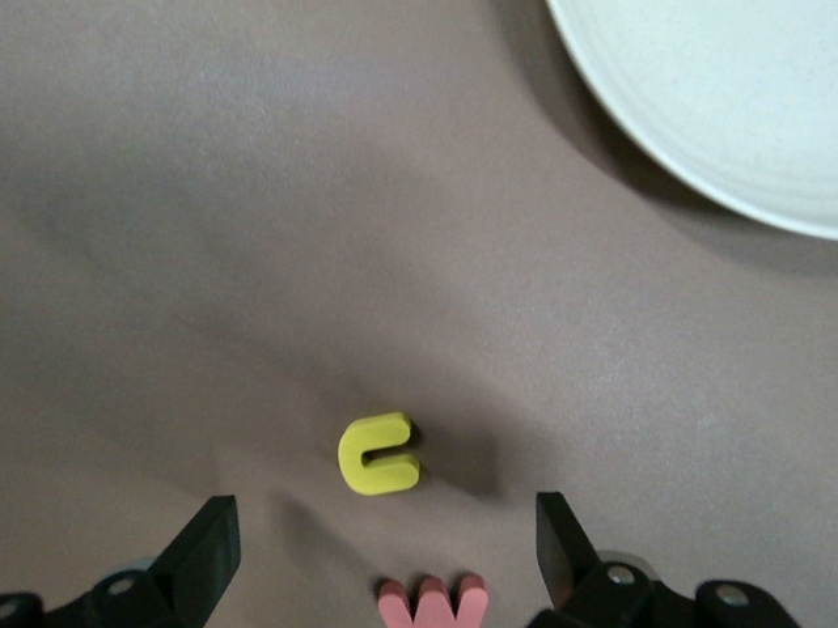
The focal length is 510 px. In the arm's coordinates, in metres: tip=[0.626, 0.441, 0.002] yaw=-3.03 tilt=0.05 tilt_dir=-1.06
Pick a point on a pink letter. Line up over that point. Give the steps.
Pink letter: at (432, 602)
Where the gripper would land: (389, 494)
Offset right in the picture ≈ 0.013 m
Offset up in the picture ≈ -0.034 m
Picture right, in the arm's axes = (cos(yaw), sin(yaw)) = (cos(-3.03), sin(-3.03)) = (-0.994, -0.111)
Picture up, in the arm's axes = (-sin(yaw), cos(yaw)) = (0.111, -0.994)
Move = offset right * picture right + offset up * picture up = 0.013 * (-0.994, -0.111) + (-0.034) * (0.111, -0.994) = (-0.017, 0.032) m
New position = tip + move = (0.626, 0.441) + (-0.017, 0.032) = (0.609, 0.473) m
Length of the move = sqrt((-0.017)^2 + 0.032^2) = 0.036 m
Already lined up (within 0.02 m)? 0.036 >= 0.02, so no
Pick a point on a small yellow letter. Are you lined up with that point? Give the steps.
Small yellow letter: at (352, 455)
Where the gripper would land: (389, 494)
Offset right in the picture ≈ -0.011 m
Offset up in the picture ≈ 0.016 m
Picture right, in the arm's axes = (cos(yaw), sin(yaw)) = (cos(-3.03), sin(-3.03)) = (-0.994, -0.111)
Picture up, in the arm's axes = (-sin(yaw), cos(yaw)) = (0.111, -0.994)
Move = offset right * picture right + offset up * picture up = -0.011 * (-0.994, -0.111) + 0.016 * (0.111, -0.994) = (0.013, -0.015) m
New position = tip + move = (0.626, 0.441) + (0.013, -0.015) = (0.639, 0.426) m
Length of the move = sqrt(0.013^2 + (-0.015)^2) = 0.01985 m
Lined up (within 0.02 m)? 0.01985 < 0.02, so yes
